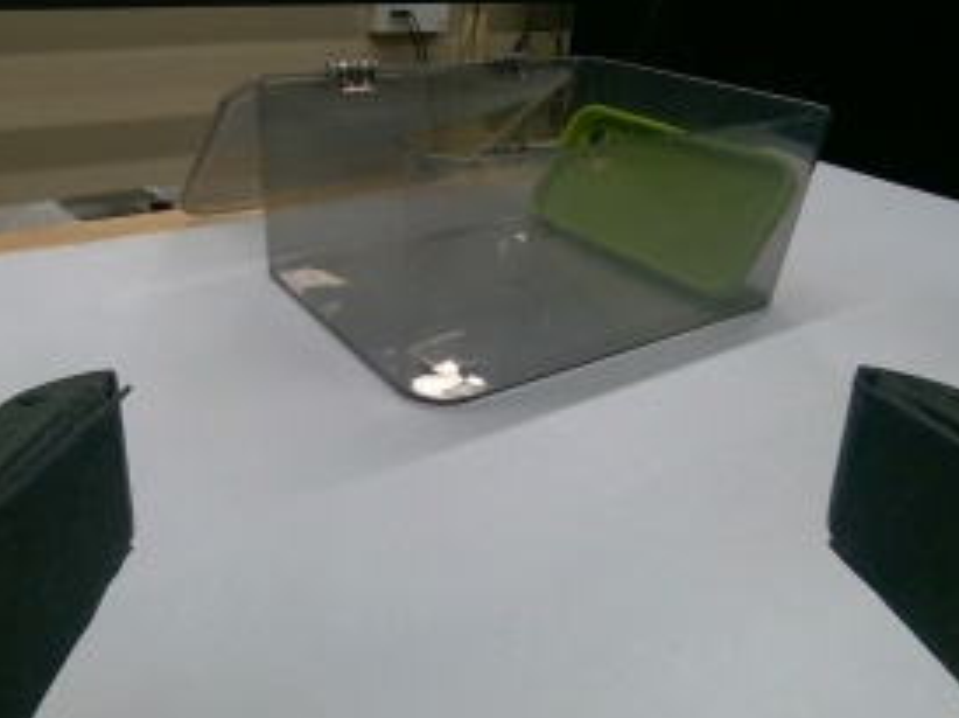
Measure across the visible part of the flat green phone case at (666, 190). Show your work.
True size: about 5.3 cm
Edges: (637, 264), (689, 137)
Size in the image = sqrt((689 - 637)^2 + (264 - 137)^2) = 137 px
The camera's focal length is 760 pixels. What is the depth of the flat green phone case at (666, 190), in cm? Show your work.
Depth = focal length * true size / size in the image = 760 * 5.3 / 137 = 29.4 cm
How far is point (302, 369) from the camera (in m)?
0.32
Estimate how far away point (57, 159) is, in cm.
133.1
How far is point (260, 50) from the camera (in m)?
1.42
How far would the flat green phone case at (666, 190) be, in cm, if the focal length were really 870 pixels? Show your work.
Depth = focal length * true size / size in the image = 870 * 5.3 / 137 = 33.7 cm
